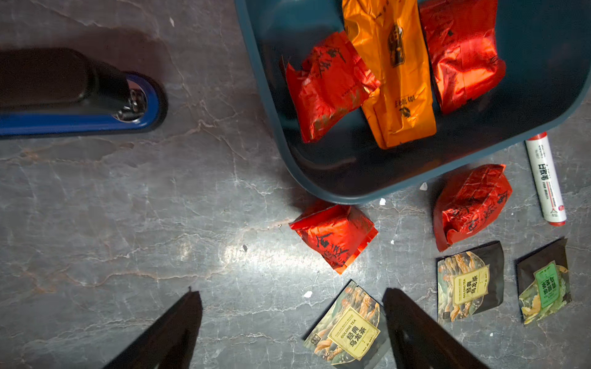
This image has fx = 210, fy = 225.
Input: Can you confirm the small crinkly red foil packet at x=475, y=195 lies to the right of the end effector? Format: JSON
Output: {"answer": true}
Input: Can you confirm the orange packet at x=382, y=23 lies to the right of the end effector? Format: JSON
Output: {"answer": true}
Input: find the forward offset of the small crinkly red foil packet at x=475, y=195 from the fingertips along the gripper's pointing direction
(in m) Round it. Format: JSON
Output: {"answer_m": 0.10}
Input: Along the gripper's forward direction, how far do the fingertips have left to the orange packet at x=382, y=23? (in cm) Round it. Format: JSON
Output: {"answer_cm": 13}
